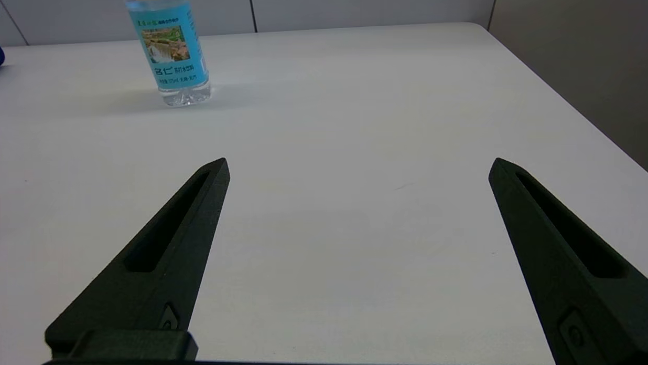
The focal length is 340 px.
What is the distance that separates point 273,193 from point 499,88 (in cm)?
28.2

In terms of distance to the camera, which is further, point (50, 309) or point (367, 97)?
point (367, 97)

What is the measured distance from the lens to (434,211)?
24.4cm

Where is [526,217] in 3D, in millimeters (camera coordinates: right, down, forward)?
(59, 10, 98)

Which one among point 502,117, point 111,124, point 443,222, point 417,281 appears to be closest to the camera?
point 417,281

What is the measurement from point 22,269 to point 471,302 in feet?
0.95

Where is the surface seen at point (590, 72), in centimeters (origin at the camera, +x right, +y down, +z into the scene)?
(46.5, -19.3, 58.3)

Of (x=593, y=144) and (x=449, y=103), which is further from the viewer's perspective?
(x=449, y=103)

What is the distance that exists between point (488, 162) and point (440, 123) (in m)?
0.07

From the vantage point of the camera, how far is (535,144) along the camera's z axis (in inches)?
11.70

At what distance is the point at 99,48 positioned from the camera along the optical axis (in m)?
0.56

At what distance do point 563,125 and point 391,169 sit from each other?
0.18 m

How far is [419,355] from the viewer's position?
0.566 feet

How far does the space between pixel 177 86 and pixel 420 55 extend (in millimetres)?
309

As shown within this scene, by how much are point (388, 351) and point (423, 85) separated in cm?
30.4

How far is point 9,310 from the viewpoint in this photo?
0.21 meters

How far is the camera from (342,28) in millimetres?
556

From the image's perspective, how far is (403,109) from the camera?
0.35m

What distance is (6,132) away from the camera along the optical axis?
0.37 meters

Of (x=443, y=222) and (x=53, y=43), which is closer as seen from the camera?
(x=443, y=222)

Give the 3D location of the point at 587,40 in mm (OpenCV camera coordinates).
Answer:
(437, -235, 552)

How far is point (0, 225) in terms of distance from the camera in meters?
0.26

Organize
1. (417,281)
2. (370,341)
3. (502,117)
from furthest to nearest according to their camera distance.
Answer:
(502,117), (417,281), (370,341)
